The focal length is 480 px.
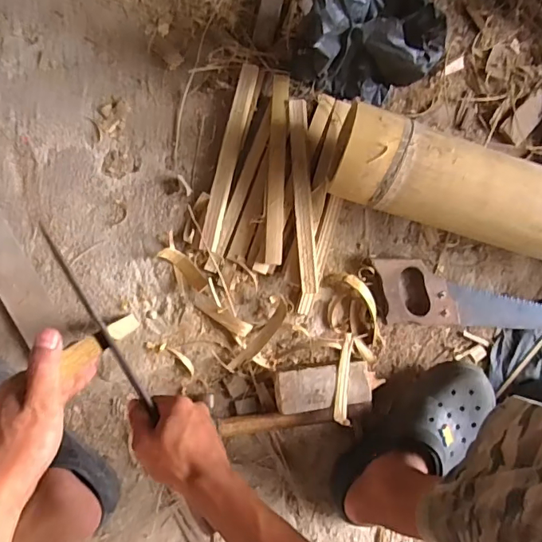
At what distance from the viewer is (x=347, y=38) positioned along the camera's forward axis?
1.846ft

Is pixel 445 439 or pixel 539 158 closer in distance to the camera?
pixel 445 439

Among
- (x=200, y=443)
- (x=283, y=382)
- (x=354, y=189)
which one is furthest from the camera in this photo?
(x=283, y=382)

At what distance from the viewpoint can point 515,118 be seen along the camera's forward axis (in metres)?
0.730

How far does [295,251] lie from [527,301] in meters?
0.369

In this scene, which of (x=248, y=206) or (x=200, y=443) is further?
(x=248, y=206)

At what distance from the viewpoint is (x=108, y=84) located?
2.266ft

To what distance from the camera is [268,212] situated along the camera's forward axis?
0.660 meters

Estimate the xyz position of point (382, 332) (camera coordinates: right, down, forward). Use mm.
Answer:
(165, 92, 716)

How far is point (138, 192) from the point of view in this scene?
679 millimetres

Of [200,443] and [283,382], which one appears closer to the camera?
[200,443]

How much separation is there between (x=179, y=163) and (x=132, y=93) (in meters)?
0.122

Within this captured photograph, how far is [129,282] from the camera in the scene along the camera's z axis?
0.662 m

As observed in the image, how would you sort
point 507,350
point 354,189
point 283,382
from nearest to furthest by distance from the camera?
point 354,189
point 283,382
point 507,350

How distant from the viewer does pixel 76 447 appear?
2.002ft

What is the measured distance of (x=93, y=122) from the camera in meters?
0.683

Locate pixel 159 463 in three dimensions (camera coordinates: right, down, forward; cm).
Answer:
(-10.1, 17.3, 43.5)

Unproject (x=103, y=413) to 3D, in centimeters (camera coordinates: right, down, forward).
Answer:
(-23.2, 19.7, 66.7)

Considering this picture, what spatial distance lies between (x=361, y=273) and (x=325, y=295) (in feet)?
0.194

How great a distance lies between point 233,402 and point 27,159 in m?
0.445

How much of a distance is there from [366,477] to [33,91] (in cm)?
69.4

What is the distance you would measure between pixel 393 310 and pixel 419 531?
278 mm

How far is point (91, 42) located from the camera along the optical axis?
0.698m
